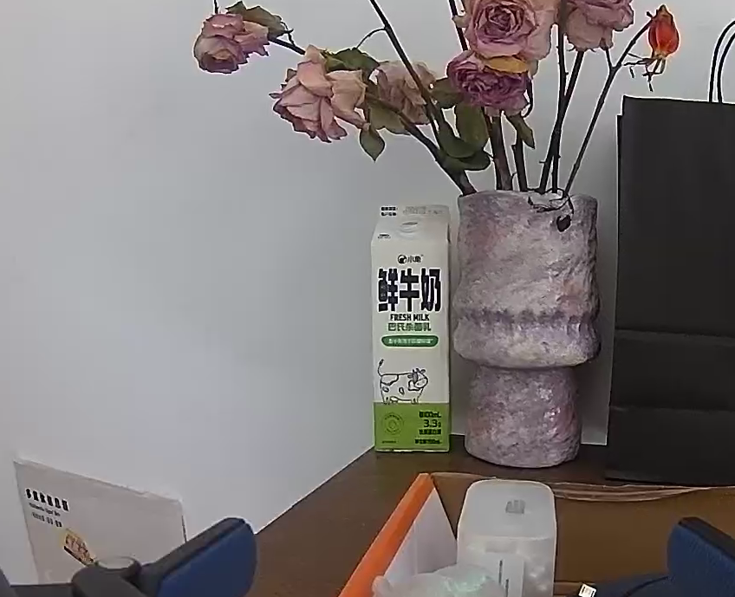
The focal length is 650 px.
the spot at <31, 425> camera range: 1.017 meters
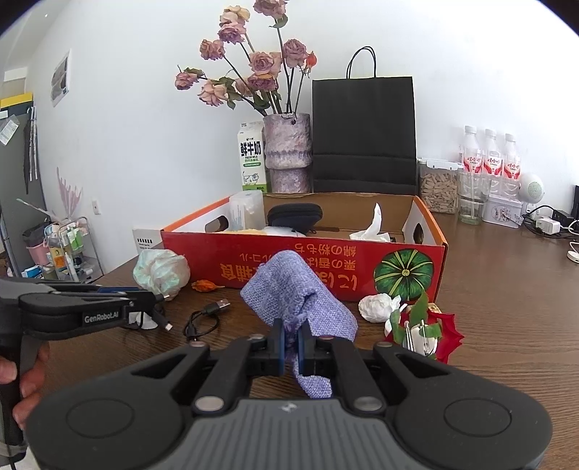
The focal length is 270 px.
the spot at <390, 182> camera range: 0.592 meters
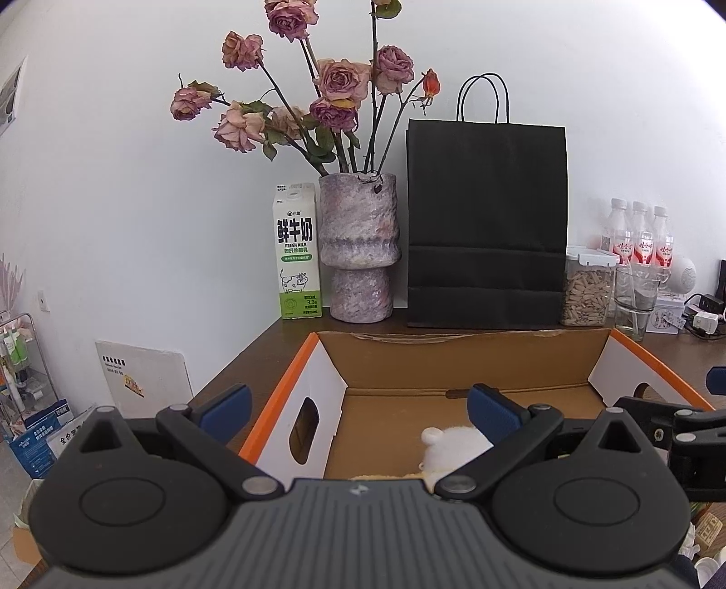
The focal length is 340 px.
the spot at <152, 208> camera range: 0.698 meters
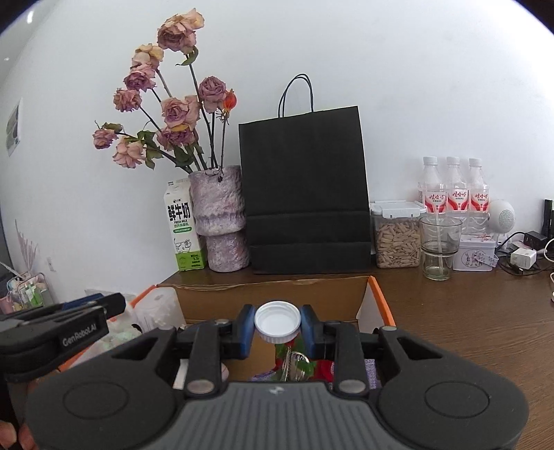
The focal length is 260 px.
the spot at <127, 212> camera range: 0.781 meters
